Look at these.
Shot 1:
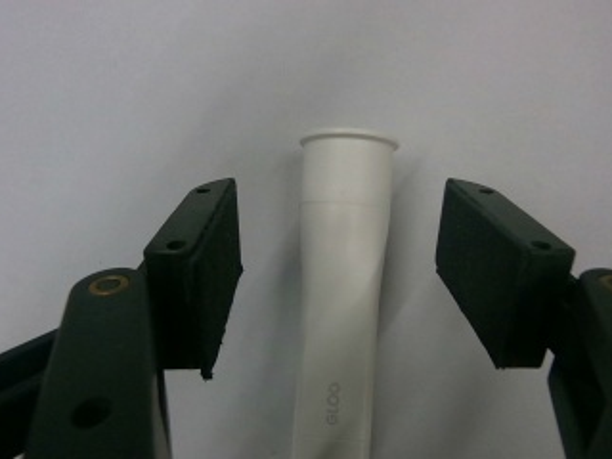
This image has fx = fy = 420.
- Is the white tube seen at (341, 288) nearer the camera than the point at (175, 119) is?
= yes
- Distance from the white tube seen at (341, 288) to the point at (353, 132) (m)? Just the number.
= 0.039
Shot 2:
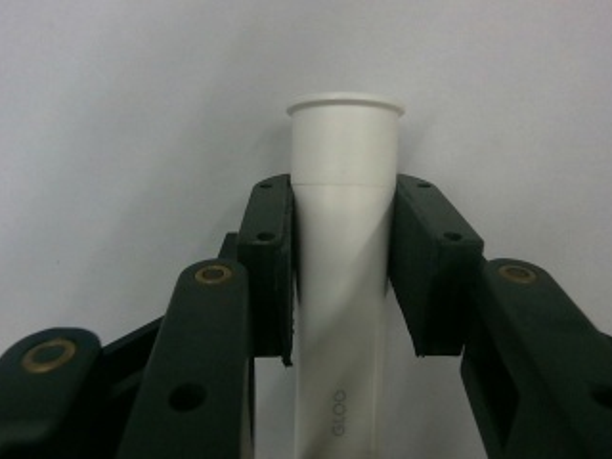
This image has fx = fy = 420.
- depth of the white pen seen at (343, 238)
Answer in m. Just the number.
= 0.080
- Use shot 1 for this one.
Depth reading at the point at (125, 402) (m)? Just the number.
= 0.050
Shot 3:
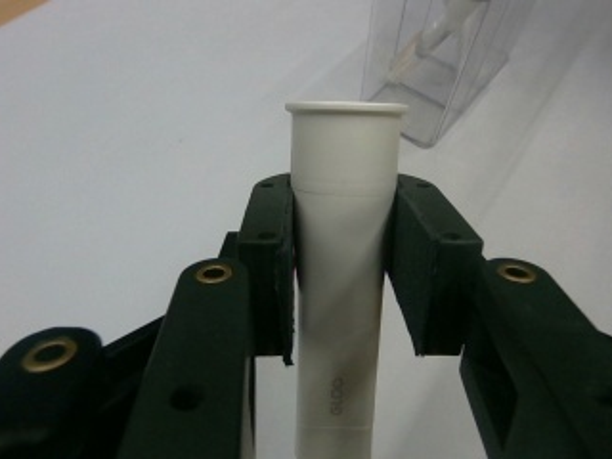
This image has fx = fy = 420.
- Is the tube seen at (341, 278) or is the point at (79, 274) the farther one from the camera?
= point at (79, 274)
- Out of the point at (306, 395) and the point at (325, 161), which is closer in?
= point at (325, 161)
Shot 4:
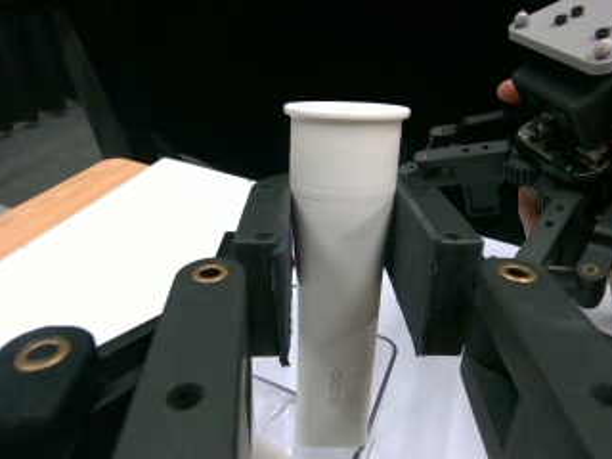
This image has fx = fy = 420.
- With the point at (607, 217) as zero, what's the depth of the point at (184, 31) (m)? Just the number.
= 0.883
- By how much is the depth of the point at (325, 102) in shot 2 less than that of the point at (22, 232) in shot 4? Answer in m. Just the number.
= 0.354
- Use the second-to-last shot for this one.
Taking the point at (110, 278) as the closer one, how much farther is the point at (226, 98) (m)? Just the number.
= 0.071
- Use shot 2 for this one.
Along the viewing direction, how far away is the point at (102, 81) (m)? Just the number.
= 0.114
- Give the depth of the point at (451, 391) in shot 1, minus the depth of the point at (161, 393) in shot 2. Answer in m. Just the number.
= 0.070
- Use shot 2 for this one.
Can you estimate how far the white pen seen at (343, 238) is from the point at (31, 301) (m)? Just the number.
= 0.093
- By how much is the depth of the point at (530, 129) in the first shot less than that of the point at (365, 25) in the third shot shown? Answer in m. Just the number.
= 0.223
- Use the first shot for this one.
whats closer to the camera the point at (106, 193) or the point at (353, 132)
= point at (353, 132)
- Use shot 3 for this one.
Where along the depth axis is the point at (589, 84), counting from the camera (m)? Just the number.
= 0.305
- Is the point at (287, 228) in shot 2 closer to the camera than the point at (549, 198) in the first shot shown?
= yes
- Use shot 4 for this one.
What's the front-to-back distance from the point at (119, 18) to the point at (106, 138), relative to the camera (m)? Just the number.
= 0.213
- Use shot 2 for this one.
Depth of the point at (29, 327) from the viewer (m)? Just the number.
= 0.117
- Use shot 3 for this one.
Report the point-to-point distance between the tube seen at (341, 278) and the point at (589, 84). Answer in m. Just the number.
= 0.320
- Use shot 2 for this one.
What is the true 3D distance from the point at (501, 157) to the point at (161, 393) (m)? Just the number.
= 0.098
